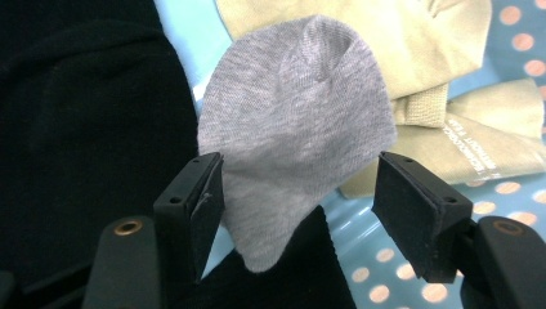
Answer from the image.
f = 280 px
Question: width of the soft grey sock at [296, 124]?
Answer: 68 mm

